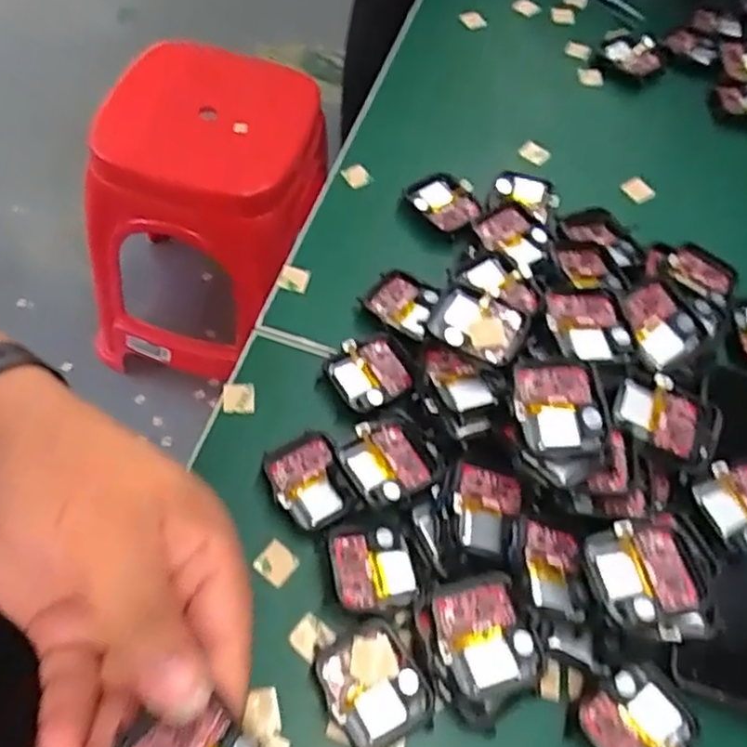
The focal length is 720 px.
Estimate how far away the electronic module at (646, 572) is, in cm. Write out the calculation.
Edge pixels: (586, 573), (705, 573)
Physical span ≈ 4.8 cm
Span in the image = 705 - 586 = 119 px
Distance from the camera = focal length × physical span / span in the image = 720 × 4.8 / 119 = 29.0 cm
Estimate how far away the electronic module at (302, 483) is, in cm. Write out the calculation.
Edge pixels: (289, 442), (326, 529)
Physical span ≈ 4.3 cm
Span in the image = √((326 - 289)² + (529 - 442)²) = 95 px
Distance from the camera = focal length × physical span / span in the image = 720 × 4.3 / 95 = 32.6 cm
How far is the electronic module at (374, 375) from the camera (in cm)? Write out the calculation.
Edge pixels: (332, 388), (401, 348)
Physical span ≈ 4.0 cm
Span in the image = √((401 - 332)² + (388 - 348)²) = 80 px
Distance from the camera = focal length × physical span / span in the image = 720 × 4.0 / 80 = 36.0 cm
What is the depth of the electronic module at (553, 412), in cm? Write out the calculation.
Edge pixels: (557, 364), (557, 460)
Physical span ≈ 4.1 cm
Span in the image = 460 - 364 = 96 px
Distance from the camera = focal length × physical span / span in the image = 720 × 4.1 / 96 = 30.7 cm
